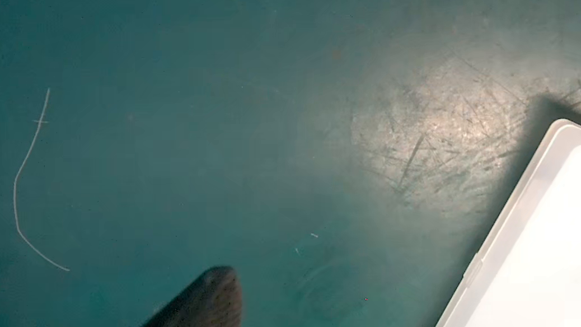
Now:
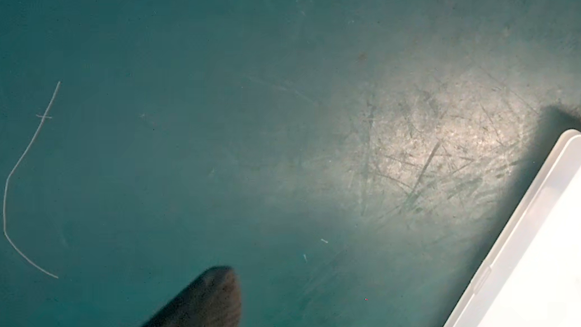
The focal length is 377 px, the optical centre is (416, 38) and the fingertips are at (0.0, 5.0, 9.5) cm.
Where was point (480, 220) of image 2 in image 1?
[470, 213]
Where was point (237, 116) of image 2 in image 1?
[220, 116]
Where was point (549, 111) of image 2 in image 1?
[537, 101]
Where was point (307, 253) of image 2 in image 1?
[299, 247]
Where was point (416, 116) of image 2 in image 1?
[396, 110]
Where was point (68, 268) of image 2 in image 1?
[79, 263]
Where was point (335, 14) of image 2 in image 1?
[307, 11]
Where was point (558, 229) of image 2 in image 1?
[549, 222]
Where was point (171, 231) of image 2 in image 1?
[169, 228]
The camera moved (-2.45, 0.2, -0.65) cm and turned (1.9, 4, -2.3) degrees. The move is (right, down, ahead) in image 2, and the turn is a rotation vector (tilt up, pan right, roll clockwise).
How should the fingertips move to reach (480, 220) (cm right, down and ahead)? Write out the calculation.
Same point in image 1: (470, 213)
Lens distortion: small
Corrected for the turn = (470, 213) rotated by (-1.9, -4, 2.3) degrees = (437, 229)
Parallax in x = 437 - 480 = -43 px
Pixels from centre = 437 - 416 = 21 px
Depth = (focal length * move right - pixels from centre * move ahead) / parallax = (377 * (-2.45) - 21 * (-0.65)) / (-43) = (-923.65 - (-13.65)) / (-43) = -910 / (-43) = 21.2 cm
Right of the camera ≈ 3.6 cm
Down from the camera ≈ 9.5 cm
From the fingertips = (right, down, depth) - fingertips = (3.6, 9.5, 21.2) - (0.0, 5.0, 9.5) = (3.6, 4.5, 11.7) cm
If I closed now, would that point be between the fingertips? no
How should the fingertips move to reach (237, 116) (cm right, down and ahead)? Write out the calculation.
Same point in image 1: (220, 116)
Lens distortion: small
Corrected for the turn = (220, 116) rotated by (-1.9, -4, 2.3) degrees = (180, 124)
Parallax in x = 180 - 237 = -57 px
Pixels from centre = 180 - 416 = -236 px
Depth = (focal length * move right - pixels from centre * move ahead) / parallax = (377 * (-2.45) - (-236) * (-0.65)) / (-57) = (-923.65 - 153.4) / (-57) = -1077.05 / (-57) = 18.9 cm
Right of the camera ≈ -9.0 cm
Down from the camera ≈ 3.6 cm
From the fingertips = (right, down, depth) - fingertips = (-9.0, 3.6, 18.9) - (0.0, 5.0, 9.5) = (-9.0, -1.4, 9.4) cm
If I closed now, would that point be between the fingertips? no
